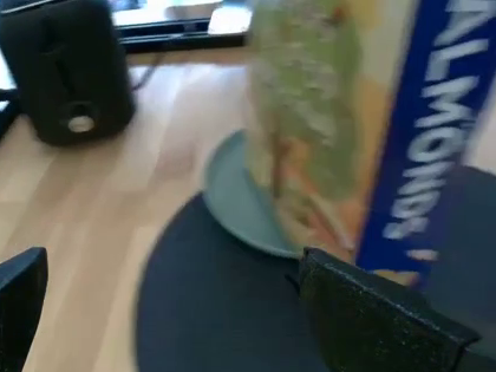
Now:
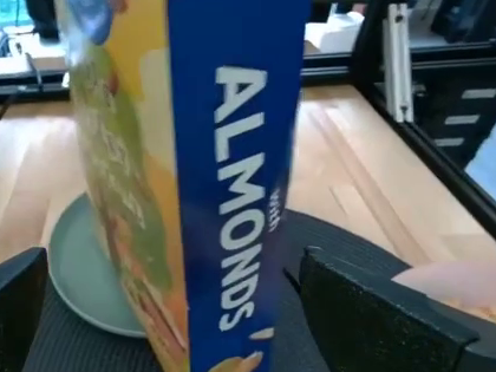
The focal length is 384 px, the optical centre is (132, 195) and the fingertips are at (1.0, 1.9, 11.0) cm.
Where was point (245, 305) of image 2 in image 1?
[416, 218]
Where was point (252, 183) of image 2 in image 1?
[458, 103]
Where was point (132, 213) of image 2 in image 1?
[319, 133]
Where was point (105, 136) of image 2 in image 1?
[306, 65]
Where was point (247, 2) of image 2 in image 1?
out of view
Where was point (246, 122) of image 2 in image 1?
[468, 46]
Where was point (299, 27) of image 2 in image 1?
out of view
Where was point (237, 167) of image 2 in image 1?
[446, 87]
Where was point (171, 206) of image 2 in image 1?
[377, 118]
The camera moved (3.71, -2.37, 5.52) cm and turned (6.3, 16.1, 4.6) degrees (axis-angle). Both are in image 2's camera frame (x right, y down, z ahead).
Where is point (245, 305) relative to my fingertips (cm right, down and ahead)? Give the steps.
Same point in image 1: (416, 218)
Lens distortion: small
With the camera's turn undone = (416, 218) rotated by (-6.3, -16.1, -4.6) degrees = (279, 239)
Parallax in y = 239 - 305 = -66 px
Pixels from centre = 239 - 195 = 44 px
Depth = (focal length * move down - pixels from centre * move ahead) / parallax = (384 * (-2.37) - 44 * 5.52) / (-66) = (-910.08 - 242.88) / (-66) = -1152.96 / (-66) = 17.5 cm
Right of the camera = (x - centre x) * depth / focal length = (245 - 132) * 17.5 / 384 = 5.1 cm
Down from the camera = (y - centre y) * depth / focal length = (305 - 195) * 17.5 / 384 = 5.0 cm
Offset = (right, down, depth) - fingertips = (5.1, 5.0, 17.5) - (1.0, 1.9, 11.0) = (4.1, 3.1, 6.5) cm
Between the fingers? no
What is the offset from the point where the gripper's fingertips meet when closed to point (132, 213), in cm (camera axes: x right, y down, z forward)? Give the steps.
Same point in image 1: (319, 133)
Lens distortion: small
With the camera's turn undone = (319, 133) rotated by (-6.3, -16.1, -4.6) degrees = (194, 170)
Parallax in x = 194 - 132 = 62 px
Pixels from centre = 194 - 132 = 62 px
Depth = (focal length * move right - pixels from centre * move ahead) / parallax = (384 * 3.71 - 62 * 5.52) / 62 = (1424.64 - 342.24) / 62 = 1082.4 / 62 = 17.5 cm
Right of the camera = (x - centre x) * depth / focal length = (132 - 132) * 17.5 / 384 = 0.0 cm
Down from the camera = (y - centre y) * depth / focal length = (213 - 195) * 17.5 / 384 = 0.8 cm
Offset = (right, down, depth) - fingertips = (0.0, 0.8, 17.5) - (1.0, 1.9, 11.0) = (-1.0, -1.1, 6.5) cm
Between the fingers? no
